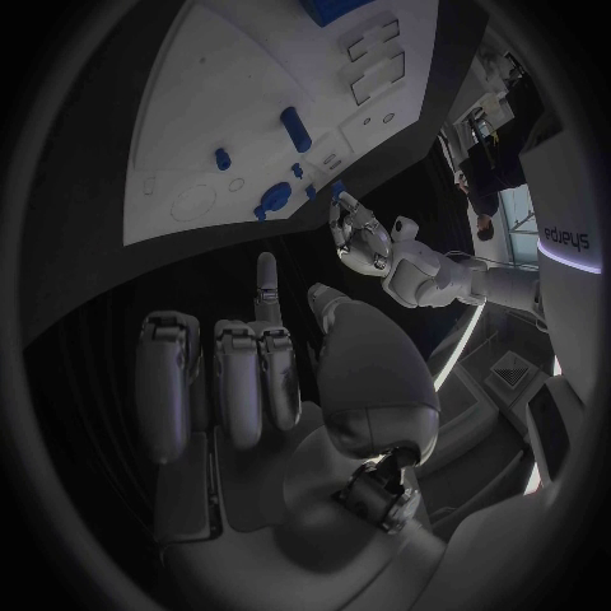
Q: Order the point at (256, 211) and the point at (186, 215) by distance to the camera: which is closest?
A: point at (186, 215)
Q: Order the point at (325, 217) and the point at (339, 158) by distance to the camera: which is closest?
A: point at (339, 158)
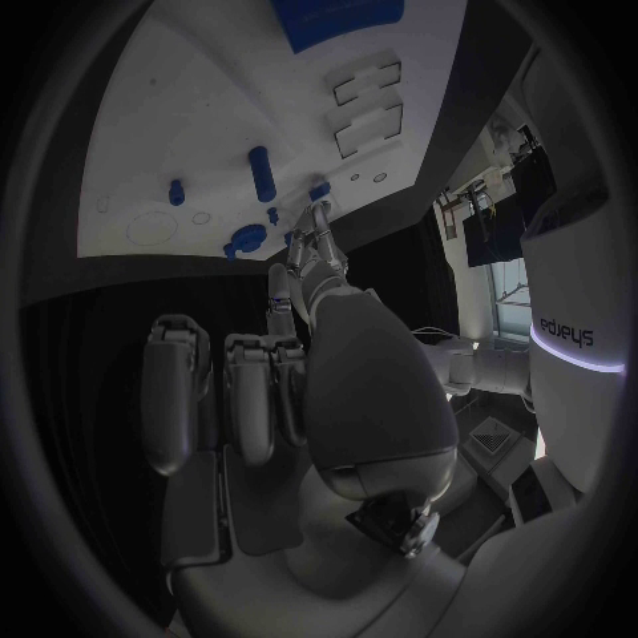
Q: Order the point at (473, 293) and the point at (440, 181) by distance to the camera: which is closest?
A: point at (440, 181)
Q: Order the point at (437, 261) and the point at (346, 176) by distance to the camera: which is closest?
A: point at (346, 176)
